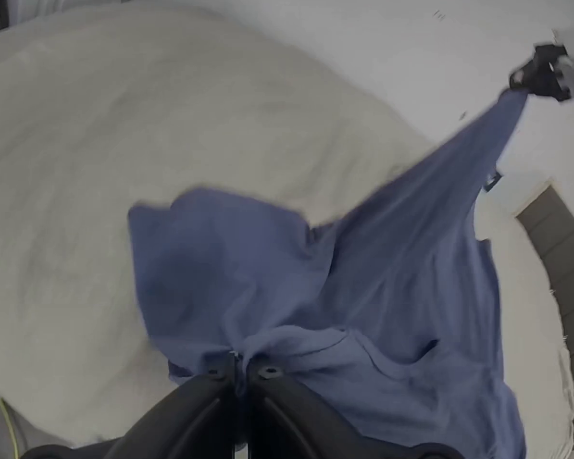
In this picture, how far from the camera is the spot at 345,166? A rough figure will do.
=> 42 centimetres.
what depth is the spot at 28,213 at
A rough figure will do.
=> 16 centimetres.
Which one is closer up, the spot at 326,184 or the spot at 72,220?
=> The spot at 72,220.
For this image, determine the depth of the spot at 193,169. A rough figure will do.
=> 27 centimetres.
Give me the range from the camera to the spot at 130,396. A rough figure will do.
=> 13 centimetres.
